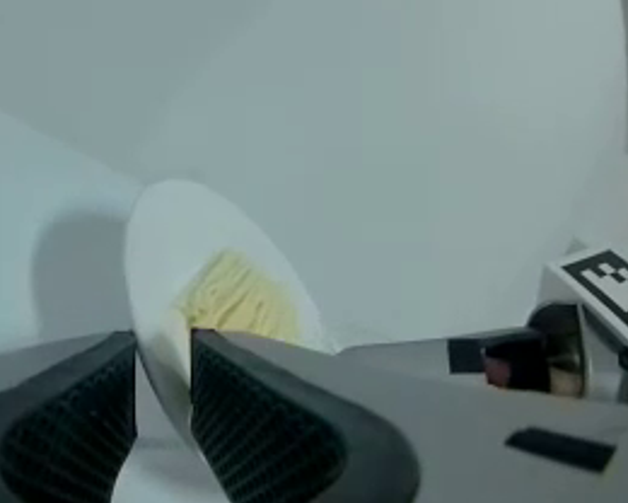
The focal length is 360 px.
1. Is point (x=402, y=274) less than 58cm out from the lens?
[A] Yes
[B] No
B
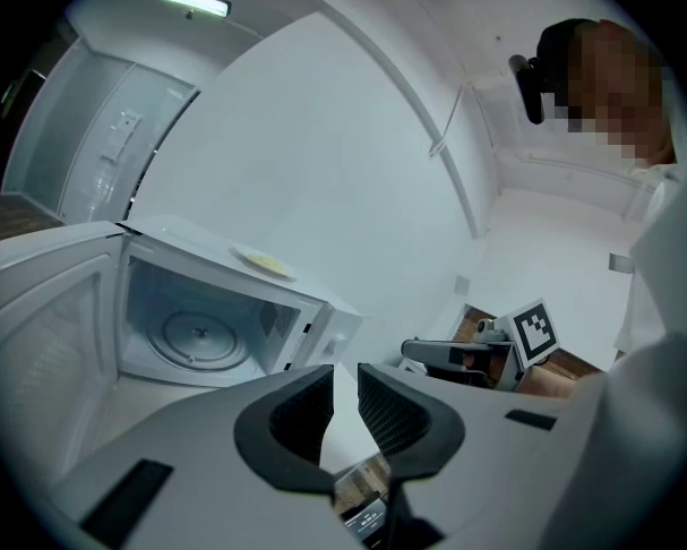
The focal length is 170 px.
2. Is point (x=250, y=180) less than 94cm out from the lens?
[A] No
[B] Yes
B
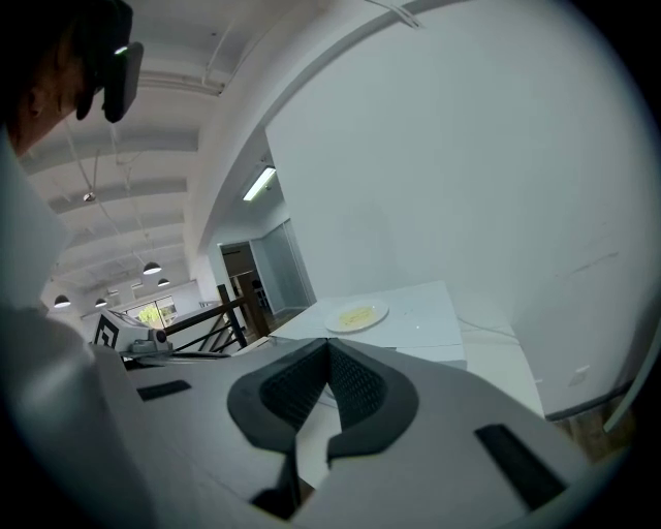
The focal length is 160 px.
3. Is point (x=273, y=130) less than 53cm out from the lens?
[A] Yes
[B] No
B
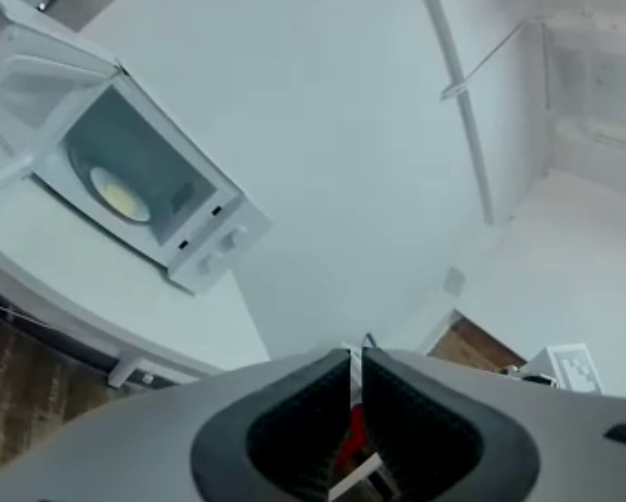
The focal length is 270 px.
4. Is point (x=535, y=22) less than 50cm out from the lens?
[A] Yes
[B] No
B
